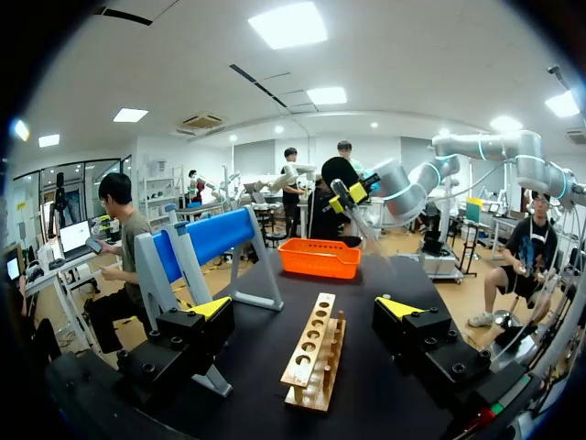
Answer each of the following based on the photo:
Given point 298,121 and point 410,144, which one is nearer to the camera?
point 298,121

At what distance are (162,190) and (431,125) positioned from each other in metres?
6.411

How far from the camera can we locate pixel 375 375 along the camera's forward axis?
26.4cm

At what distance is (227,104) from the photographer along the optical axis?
2.759 meters

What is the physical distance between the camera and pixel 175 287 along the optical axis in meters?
1.888

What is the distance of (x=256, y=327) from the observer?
41.2 cm

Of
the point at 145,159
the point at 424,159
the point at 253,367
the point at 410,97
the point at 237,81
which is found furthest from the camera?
the point at 424,159

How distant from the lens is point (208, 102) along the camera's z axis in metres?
2.494

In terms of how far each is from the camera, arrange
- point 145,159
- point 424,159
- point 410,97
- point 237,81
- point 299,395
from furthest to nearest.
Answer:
1. point 424,159
2. point 145,159
3. point 410,97
4. point 237,81
5. point 299,395

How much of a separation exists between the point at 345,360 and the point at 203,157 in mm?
6032

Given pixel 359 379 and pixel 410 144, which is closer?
pixel 359 379

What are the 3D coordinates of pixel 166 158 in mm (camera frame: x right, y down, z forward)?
(-3414, -1790, 3748)

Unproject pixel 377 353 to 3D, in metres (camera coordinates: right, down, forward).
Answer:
(0.154, 0.253, 0.319)

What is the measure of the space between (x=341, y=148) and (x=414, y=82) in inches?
62.16

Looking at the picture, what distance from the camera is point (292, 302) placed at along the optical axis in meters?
0.524

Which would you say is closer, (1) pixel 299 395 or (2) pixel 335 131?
(1) pixel 299 395

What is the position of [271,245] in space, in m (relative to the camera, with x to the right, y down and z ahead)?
(-0.510, 0.256, 3.158)

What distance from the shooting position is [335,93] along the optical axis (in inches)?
98.60

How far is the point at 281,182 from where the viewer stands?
73.60 inches

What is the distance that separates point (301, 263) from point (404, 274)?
39.2cm

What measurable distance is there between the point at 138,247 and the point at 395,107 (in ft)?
13.327

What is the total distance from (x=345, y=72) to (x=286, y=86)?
934 millimetres

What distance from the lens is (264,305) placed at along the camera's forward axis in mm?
491
